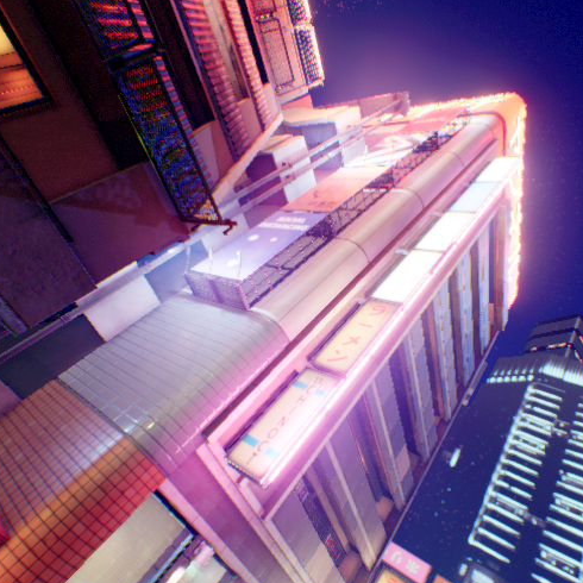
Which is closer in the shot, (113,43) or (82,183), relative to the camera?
(113,43)

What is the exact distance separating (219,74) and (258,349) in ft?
23.6

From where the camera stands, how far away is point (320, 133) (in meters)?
20.5

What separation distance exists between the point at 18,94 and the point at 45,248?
2.84 m

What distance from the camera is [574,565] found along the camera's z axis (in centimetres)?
4238

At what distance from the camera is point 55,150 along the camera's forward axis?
22.4 feet

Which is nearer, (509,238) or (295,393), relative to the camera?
(295,393)

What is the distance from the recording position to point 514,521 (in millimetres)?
48401

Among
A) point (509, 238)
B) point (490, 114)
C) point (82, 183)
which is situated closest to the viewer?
point (82, 183)

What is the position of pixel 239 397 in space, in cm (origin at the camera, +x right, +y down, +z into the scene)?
(-129, 275, 979)

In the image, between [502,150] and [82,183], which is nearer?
[82,183]

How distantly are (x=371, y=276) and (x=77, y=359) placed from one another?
9.67 m

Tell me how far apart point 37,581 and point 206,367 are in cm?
497

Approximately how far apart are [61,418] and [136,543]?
10.8 m

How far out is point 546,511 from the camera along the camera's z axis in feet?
158

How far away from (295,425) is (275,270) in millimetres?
5406

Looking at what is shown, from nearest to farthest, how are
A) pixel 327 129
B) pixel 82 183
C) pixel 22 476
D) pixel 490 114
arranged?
pixel 82 183
pixel 22 476
pixel 327 129
pixel 490 114

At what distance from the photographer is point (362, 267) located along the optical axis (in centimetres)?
1323

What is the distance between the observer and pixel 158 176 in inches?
270

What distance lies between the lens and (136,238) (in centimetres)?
674

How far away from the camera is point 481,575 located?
147 ft

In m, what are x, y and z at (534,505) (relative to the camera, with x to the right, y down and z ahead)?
(34.38, 30.19, 49.20)

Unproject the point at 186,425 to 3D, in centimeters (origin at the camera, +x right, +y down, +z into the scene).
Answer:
(-242, 314, 899)
